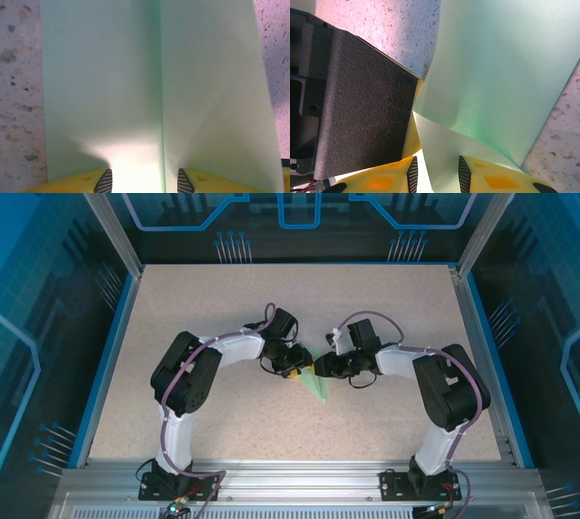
How long is a straight line from the fingertips to the paper at (x=131, y=75)? (Unit: mm) 49
